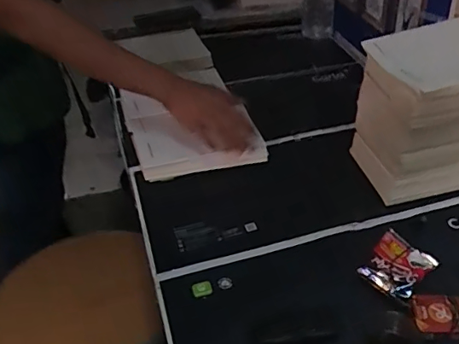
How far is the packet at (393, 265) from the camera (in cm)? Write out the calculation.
Endpoints: (374, 246), (420, 281)
Physical span ~ 8.4 cm
Span in pixels = sqrt((420 - 374)**2 + (281 - 246)**2) = 58 px
Focal length ~ 500 px
Distance = focal length * physical span / span in pixels = 500 * 8.4 / 58 = 72.4 cm
